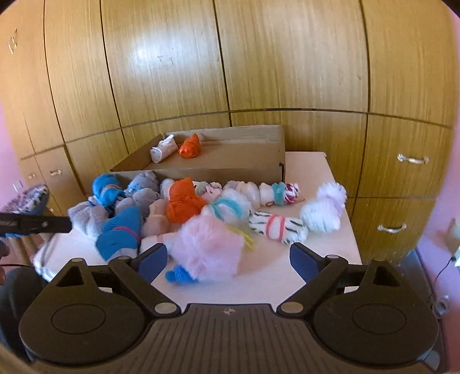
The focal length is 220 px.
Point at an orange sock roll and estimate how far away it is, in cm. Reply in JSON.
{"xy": [189, 148], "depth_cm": 47.2}
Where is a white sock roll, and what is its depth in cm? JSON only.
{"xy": [164, 150], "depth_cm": 48.6}
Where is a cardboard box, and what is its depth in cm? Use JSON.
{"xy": [201, 170], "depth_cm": 32.1}
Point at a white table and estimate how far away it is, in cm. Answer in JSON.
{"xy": [313, 172], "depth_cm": 37.2}
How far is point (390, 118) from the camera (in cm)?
40.8
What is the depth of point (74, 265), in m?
0.068
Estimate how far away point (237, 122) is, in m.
0.505
